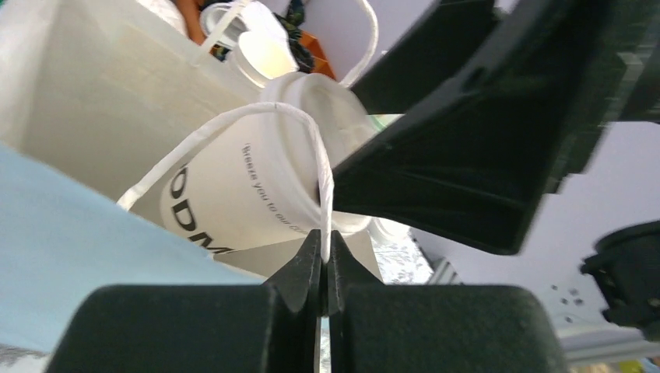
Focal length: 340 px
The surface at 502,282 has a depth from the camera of 31 in.
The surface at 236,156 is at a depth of 6 in.
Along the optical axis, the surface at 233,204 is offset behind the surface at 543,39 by 3 in.
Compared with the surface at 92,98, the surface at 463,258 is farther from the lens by 23 in.
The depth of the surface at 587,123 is 3 in.
